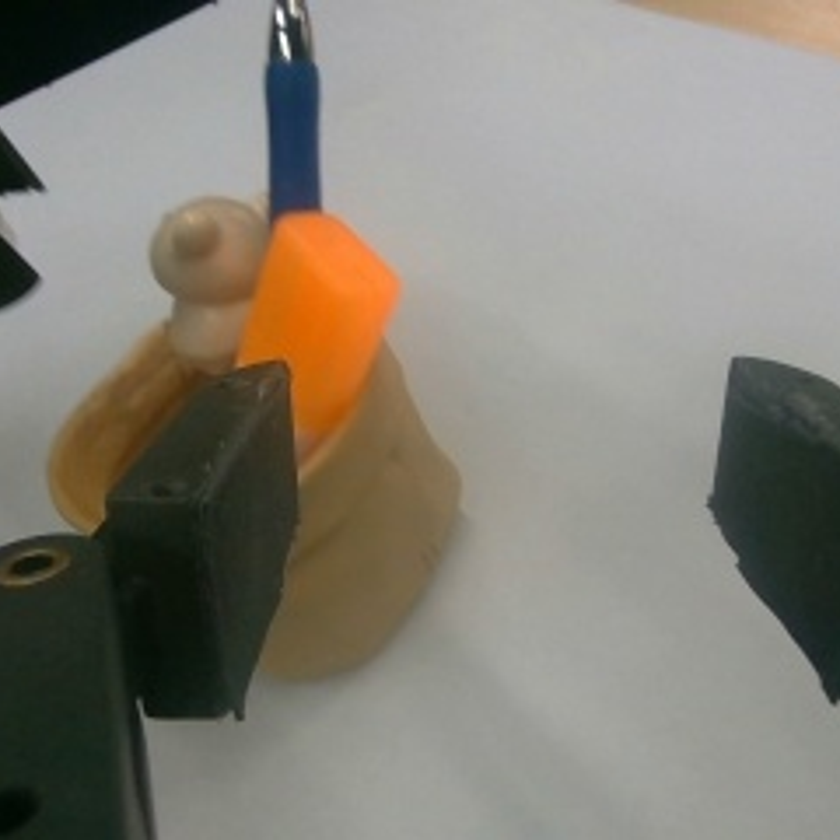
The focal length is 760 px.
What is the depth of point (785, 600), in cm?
8.8
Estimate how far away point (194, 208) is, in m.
0.164
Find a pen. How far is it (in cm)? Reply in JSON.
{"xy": [292, 78], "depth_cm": 15.6}
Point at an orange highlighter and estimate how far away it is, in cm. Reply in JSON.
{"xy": [327, 288], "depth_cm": 13.7}
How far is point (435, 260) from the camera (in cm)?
30.2
